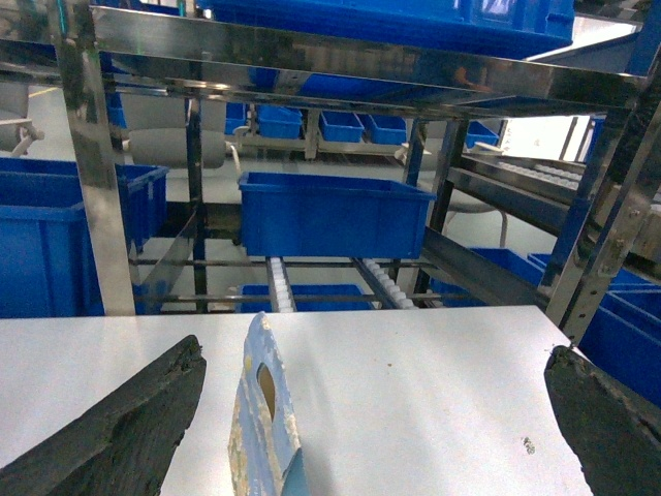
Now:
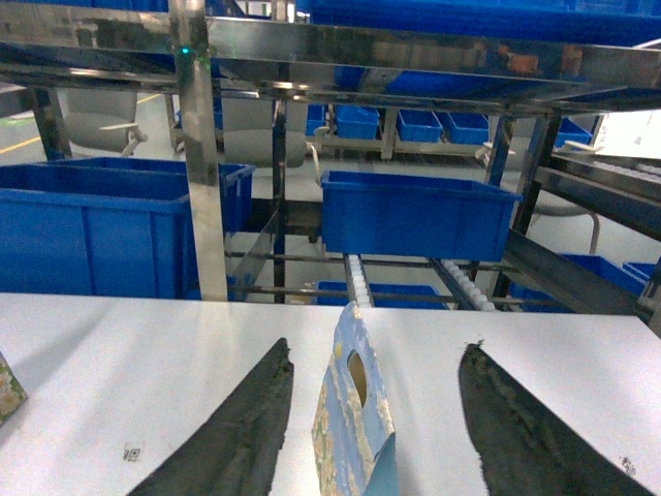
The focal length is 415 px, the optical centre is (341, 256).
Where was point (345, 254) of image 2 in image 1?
[267, 257]
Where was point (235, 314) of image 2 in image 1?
[145, 328]
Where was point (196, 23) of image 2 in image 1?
[80, 12]
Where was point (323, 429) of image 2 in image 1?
[238, 446]
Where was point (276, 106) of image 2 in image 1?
[189, 105]
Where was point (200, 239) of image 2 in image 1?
[99, 249]
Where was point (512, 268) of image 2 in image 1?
[430, 264]
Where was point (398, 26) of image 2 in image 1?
[304, 28]
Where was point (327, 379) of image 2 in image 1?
[240, 393]
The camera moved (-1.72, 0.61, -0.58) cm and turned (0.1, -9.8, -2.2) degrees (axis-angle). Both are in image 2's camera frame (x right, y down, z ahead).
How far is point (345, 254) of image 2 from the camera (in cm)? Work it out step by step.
Same point in image 1: (267, 257)
Lens distortion: small
Without the rotation = (267, 257) rotated by (-0.1, 9.8, 2.2) degrees = (339, 256)
Disparity in x = 339 - 345 = -6 px, too small to triangulate
Depth by eye ≈ 102.1 cm
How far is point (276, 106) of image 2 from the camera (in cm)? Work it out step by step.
Same point in image 1: (189, 105)
Lens distortion: small
Without the rotation = (189, 105) rotated by (-0.1, 9.8, 2.2) degrees = (271, 108)
Disparity in x = 271 - 276 = -5 px, too small to triangulate
Depth by eye ≈ 112.8 cm
